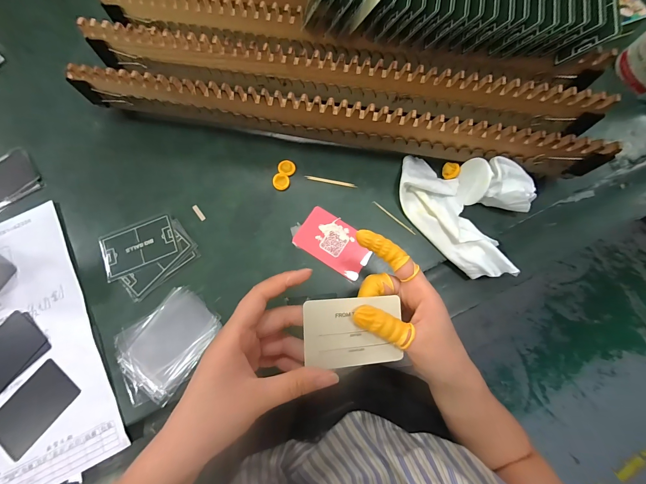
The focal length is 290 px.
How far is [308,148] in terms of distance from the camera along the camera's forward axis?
37.3 cm

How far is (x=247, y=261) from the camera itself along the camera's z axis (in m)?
0.339

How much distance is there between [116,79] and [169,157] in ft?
0.301

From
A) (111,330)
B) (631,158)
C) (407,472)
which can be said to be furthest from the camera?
(631,158)

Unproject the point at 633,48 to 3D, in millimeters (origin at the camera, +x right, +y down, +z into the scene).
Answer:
(409, -255, 387)

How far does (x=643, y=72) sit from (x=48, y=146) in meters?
0.778

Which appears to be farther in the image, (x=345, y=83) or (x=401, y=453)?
(x=345, y=83)

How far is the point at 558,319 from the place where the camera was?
103.9cm

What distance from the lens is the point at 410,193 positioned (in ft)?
1.164

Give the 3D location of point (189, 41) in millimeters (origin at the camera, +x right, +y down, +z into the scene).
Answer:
(-146, -219, 321)

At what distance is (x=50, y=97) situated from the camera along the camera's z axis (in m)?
0.406

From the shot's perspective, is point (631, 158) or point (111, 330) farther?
point (631, 158)

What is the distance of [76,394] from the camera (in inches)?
12.19

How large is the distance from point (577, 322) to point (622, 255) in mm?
308

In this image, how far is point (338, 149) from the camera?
0.376 metres

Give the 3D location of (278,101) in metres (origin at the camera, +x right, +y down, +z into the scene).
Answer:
(-0.046, -0.146, 0.306)

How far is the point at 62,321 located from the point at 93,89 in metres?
0.265

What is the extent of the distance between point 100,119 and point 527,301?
127.7 centimetres

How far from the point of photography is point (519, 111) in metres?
0.327

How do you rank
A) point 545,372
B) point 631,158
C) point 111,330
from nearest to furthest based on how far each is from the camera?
point 111,330 → point 631,158 → point 545,372

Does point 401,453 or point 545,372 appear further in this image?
point 545,372

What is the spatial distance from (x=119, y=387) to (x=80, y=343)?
0.066 m

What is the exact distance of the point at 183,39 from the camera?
1.064 feet
